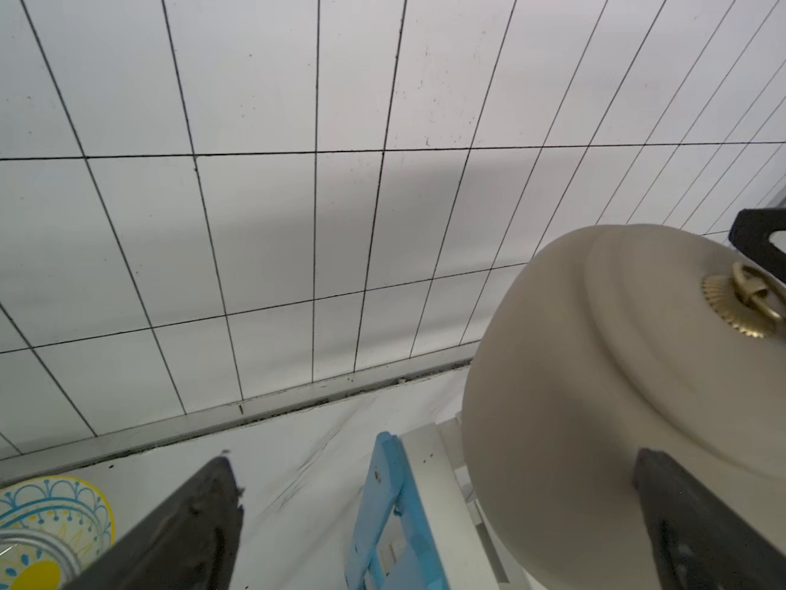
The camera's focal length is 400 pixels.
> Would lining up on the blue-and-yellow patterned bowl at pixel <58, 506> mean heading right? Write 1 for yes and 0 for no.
0
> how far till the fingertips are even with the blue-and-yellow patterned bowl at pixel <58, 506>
0.141 metres.
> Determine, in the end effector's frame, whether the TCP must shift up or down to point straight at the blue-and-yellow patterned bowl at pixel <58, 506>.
Down.
